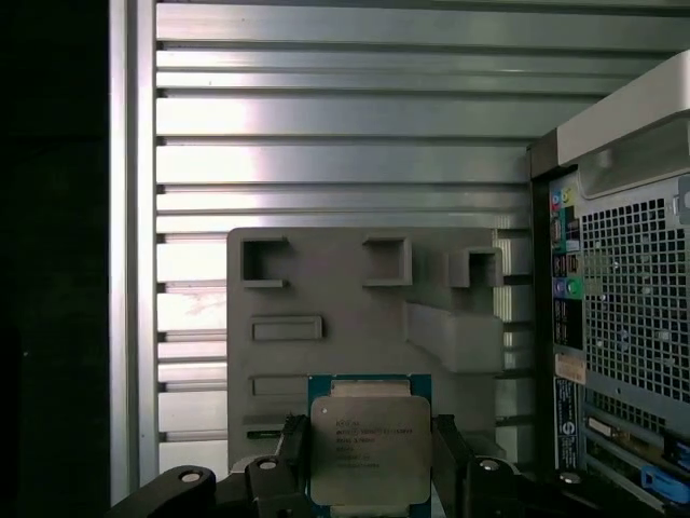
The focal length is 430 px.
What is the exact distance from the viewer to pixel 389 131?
0.36 m

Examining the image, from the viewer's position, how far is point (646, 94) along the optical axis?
227mm

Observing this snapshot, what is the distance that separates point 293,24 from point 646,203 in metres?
0.29

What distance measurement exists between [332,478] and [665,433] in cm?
20.1

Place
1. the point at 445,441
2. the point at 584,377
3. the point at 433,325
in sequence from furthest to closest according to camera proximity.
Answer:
the point at 584,377 > the point at 433,325 > the point at 445,441

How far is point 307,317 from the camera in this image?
0.33 m

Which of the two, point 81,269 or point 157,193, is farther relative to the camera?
point 81,269

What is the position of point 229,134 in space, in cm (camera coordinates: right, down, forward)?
(-9.4, -10.7, 35.0)

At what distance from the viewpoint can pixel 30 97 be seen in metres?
1.13

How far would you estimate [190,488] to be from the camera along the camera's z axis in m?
0.10

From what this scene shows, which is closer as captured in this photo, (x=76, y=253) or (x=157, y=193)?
(x=157, y=193)

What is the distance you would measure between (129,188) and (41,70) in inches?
43.84

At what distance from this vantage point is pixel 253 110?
35.1 cm

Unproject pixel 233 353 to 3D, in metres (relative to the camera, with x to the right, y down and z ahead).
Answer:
(-0.087, 0.070, 0.338)

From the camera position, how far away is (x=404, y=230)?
35.3cm

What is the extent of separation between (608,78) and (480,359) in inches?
12.32

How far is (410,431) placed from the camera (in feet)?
0.49

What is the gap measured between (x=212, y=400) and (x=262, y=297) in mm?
92

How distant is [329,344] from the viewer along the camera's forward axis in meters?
0.34

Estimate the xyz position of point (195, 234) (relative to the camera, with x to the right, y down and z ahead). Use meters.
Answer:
(-0.121, -0.025, 0.348)

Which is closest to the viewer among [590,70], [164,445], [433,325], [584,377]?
[433,325]

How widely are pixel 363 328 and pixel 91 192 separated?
3.561 ft

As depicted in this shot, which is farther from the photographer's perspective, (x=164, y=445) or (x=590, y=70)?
(x=590, y=70)
